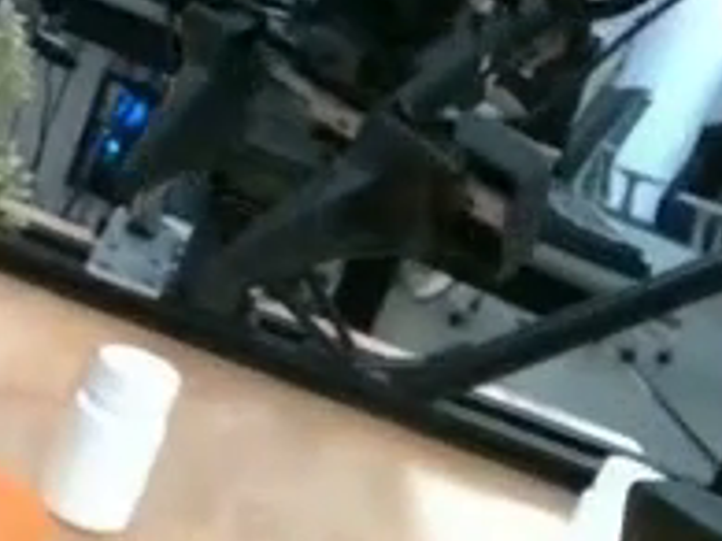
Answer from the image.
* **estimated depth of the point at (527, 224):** 17.1 inches
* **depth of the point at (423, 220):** 17.7 inches
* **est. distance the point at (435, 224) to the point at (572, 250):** 33.1 inches
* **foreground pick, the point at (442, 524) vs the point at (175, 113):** the point at (175, 113)
